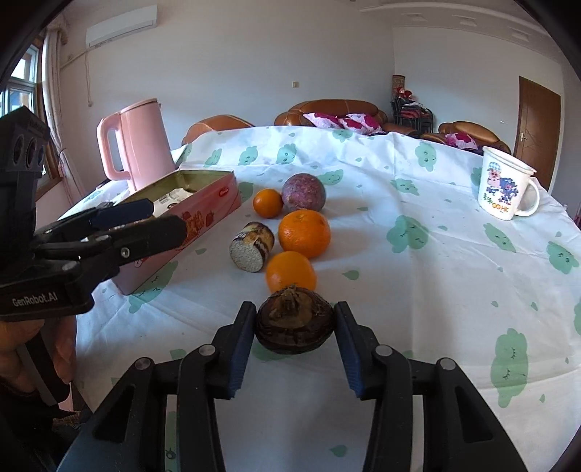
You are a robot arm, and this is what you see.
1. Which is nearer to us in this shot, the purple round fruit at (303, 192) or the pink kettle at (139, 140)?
the purple round fruit
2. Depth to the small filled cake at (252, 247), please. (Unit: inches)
7 in
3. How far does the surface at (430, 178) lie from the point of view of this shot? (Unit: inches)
13 in
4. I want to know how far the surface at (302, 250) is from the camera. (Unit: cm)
19 cm
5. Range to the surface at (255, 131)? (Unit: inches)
19 in
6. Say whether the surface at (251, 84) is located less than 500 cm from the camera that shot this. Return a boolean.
true
